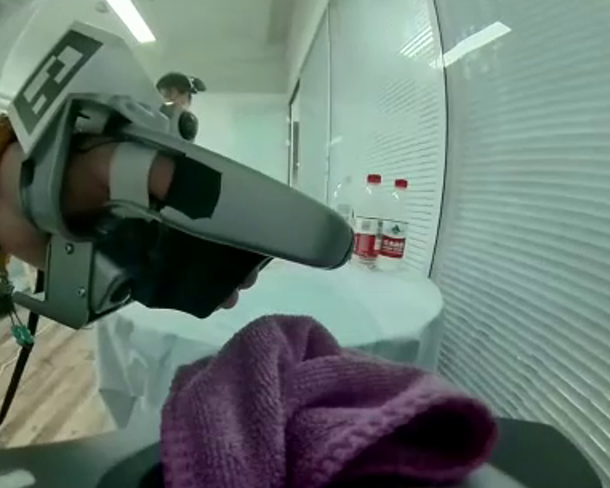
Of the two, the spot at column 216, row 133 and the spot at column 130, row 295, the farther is the spot at column 216, row 133.
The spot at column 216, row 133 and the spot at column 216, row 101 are fifty-seven centimetres apart.
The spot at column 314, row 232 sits nine centimetres from the camera.
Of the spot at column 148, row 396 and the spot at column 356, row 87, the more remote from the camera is the spot at column 356, row 87.
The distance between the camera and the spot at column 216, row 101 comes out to three hundred seventy-four centimetres.
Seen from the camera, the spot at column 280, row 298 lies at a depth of thirty-six centimetres.
